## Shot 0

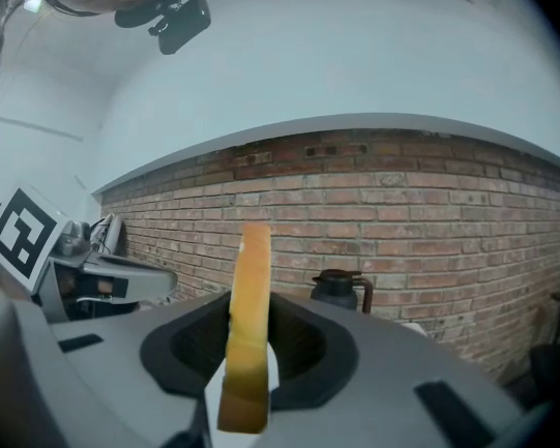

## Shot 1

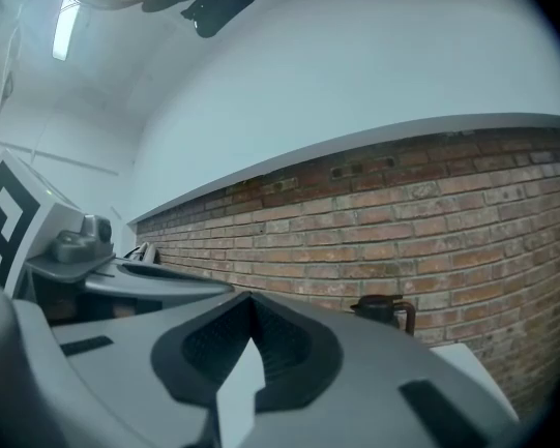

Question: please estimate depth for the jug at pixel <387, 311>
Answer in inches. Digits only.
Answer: 12.6

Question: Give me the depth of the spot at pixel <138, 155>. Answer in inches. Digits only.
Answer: 58.9

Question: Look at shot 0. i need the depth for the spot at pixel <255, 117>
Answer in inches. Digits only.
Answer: 18.1

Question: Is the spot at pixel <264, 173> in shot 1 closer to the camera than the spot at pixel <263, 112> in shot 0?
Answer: No.

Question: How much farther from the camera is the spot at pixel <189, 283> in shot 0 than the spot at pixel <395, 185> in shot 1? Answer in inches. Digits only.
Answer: 9.9

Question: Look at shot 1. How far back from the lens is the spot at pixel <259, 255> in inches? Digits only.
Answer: 26.2

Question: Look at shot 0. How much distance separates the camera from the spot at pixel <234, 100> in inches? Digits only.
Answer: 18.9

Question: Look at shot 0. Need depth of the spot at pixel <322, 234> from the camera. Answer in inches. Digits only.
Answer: 21.5

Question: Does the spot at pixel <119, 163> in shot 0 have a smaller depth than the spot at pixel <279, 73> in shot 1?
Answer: No.

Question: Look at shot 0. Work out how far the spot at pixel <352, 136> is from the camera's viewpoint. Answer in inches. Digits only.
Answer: 20.1

